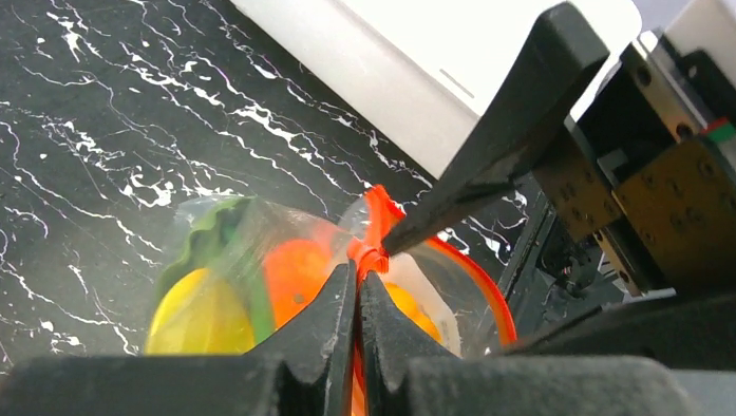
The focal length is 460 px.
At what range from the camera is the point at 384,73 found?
17.11 inches

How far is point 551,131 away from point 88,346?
35.2cm

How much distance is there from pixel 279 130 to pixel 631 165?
14.64 inches

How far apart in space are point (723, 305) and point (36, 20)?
557mm

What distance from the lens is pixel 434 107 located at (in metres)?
0.418

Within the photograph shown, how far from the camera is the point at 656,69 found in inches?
5.01

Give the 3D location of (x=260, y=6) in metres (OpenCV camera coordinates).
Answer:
(-0.112, -0.209, 0.477)

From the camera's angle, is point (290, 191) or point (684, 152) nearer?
point (684, 152)

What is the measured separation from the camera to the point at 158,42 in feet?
1.541

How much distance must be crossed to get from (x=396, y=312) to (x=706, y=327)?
3.33 inches

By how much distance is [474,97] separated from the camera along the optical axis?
380 millimetres

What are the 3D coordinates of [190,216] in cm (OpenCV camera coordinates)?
(-15.8, 0.8, 40.3)

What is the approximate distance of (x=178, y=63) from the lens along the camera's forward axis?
1.534 ft

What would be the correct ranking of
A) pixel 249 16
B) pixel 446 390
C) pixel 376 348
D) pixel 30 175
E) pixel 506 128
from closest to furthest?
pixel 446 390, pixel 376 348, pixel 506 128, pixel 30 175, pixel 249 16

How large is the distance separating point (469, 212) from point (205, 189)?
293mm

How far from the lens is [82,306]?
346 mm

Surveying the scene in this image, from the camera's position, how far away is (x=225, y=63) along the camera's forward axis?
0.487 metres

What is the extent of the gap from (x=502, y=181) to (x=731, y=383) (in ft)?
1.870

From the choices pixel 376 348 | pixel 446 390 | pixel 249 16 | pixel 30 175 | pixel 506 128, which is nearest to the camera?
pixel 446 390

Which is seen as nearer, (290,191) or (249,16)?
(290,191)

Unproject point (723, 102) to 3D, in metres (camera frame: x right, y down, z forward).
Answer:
(0.093, -0.027, 0.119)

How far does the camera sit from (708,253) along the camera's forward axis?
0.419ft
